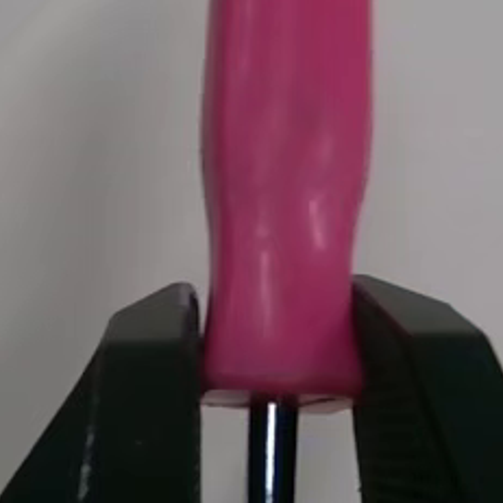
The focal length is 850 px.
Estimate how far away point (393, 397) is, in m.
0.079
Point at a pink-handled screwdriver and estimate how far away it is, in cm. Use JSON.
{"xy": [288, 59], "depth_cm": 9.9}
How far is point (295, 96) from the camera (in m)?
0.098
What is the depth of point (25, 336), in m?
0.164
